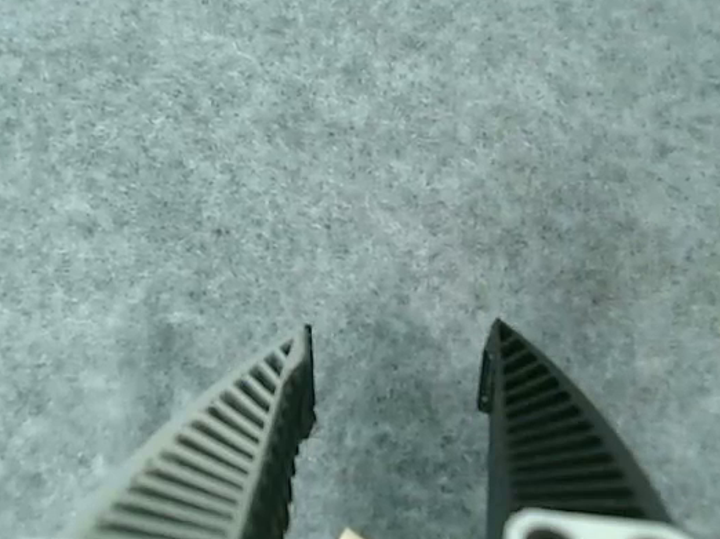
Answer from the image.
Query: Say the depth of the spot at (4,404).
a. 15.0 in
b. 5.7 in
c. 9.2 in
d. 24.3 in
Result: b. 5.7 in
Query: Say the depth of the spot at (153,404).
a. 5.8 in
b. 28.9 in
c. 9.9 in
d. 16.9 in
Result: a. 5.8 in
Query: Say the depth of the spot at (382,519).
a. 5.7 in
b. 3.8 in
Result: a. 5.7 in
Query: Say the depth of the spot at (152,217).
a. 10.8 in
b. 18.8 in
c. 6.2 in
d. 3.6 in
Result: c. 6.2 in
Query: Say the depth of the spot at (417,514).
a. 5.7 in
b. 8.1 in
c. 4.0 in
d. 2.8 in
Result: a. 5.7 in
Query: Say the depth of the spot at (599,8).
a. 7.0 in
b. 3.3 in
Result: a. 7.0 in
